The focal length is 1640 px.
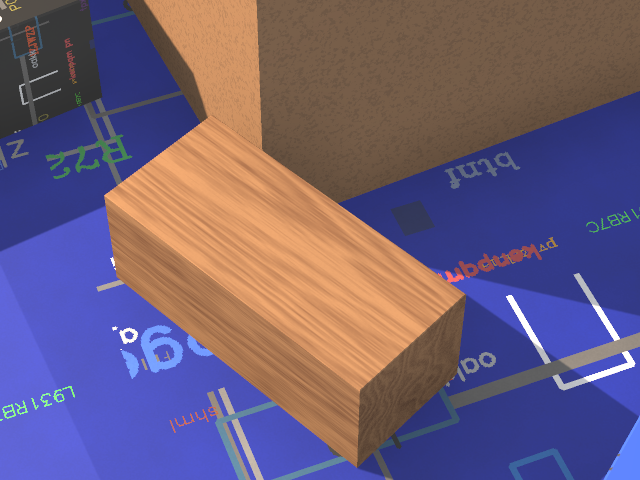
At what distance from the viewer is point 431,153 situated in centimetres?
68.4

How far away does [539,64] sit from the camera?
67.3 cm

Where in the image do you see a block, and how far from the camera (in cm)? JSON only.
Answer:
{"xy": [286, 287], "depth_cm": 58.8}

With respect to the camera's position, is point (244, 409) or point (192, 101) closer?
point (244, 409)

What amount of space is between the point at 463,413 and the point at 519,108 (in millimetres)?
144

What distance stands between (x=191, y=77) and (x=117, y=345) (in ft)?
0.42

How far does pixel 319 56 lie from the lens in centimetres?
60.8

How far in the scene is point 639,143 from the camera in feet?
2.30

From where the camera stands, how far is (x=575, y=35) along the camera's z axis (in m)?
0.67

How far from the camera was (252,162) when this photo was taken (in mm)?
626

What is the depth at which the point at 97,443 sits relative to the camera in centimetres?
60.6

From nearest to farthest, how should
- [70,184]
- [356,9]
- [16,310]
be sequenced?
[356,9] → [16,310] → [70,184]

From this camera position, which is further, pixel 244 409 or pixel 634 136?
pixel 634 136

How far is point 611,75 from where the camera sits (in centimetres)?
70.2

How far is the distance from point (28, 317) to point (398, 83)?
17.1 centimetres

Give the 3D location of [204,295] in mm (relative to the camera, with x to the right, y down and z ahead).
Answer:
(-42, 20, 605)

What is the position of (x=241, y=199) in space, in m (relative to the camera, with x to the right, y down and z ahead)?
(-0.029, -0.015, 0.614)

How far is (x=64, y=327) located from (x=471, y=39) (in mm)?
194
